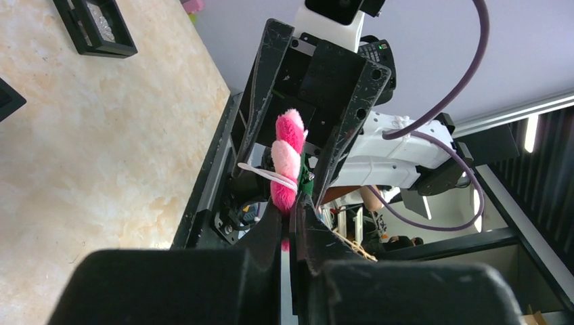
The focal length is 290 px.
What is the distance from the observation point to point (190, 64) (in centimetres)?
52.5

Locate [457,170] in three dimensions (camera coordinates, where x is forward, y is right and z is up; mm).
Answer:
(456, 261, -13)

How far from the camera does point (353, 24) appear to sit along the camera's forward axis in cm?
23.5

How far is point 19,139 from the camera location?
0.739 feet

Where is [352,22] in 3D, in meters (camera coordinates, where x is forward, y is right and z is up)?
(0.234, 0.049, 0.113)

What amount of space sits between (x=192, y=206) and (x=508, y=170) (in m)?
4.674

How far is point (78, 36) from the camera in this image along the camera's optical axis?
0.295 m

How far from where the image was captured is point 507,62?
26.78 inches

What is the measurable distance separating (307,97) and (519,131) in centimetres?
412.1

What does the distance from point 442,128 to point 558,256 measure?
14.325 ft

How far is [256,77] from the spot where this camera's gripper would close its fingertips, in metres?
0.106

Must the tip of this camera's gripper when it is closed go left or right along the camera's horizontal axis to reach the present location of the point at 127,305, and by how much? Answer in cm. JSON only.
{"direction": "left", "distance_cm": 1.7}

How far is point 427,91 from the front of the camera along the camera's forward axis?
73.4 cm

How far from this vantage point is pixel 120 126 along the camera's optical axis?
328 millimetres

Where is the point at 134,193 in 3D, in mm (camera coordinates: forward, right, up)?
(320, -173, -34)

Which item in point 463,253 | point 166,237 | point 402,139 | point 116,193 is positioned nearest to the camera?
point 116,193

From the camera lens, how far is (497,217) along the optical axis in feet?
13.078

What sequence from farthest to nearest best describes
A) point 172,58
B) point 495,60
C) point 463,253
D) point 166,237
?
point 463,253 > point 495,60 > point 172,58 > point 166,237

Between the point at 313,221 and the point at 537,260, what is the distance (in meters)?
4.646

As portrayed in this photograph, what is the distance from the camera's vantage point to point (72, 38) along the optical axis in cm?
29.6

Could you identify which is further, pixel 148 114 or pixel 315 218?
pixel 148 114

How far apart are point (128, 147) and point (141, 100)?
2.95 inches

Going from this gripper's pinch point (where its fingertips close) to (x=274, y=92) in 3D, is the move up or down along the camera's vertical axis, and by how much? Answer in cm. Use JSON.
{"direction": "up", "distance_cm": 7.8}

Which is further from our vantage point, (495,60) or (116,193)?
(495,60)

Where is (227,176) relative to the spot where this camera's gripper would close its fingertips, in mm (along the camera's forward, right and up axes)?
(366, -113, -5)

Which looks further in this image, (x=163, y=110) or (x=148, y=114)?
(x=163, y=110)

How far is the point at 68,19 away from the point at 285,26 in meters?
0.237
